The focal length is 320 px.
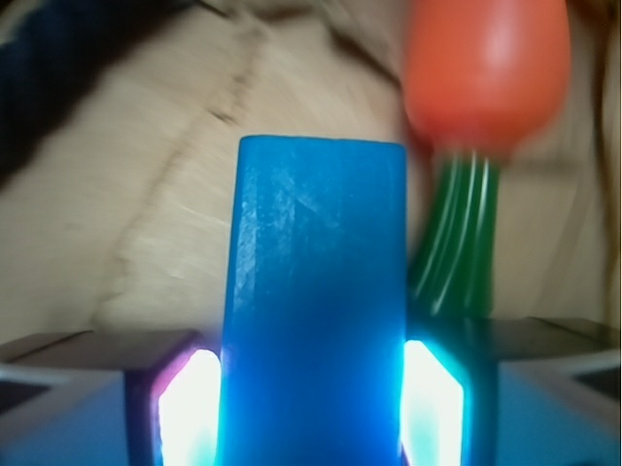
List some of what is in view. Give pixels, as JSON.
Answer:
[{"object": "orange toy carrot", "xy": [485, 68]}, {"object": "blue block", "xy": [317, 292]}]

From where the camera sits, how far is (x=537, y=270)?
7.8 cm

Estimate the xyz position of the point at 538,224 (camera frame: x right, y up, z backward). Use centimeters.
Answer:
(6.3, 0.3, -7.9)

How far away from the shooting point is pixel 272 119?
0.082 m

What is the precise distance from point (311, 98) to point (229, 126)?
0.022 m

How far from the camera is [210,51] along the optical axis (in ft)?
0.271

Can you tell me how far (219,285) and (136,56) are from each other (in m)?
0.063

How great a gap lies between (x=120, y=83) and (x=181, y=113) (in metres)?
0.018

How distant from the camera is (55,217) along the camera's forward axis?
0.079 meters

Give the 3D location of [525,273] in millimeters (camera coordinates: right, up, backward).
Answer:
(58, -9, -78)

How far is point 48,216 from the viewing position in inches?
3.11

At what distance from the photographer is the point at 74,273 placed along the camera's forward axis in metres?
0.078

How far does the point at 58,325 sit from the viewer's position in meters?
0.076

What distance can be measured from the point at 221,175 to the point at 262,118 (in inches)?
0.72

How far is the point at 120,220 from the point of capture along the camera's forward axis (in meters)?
0.080
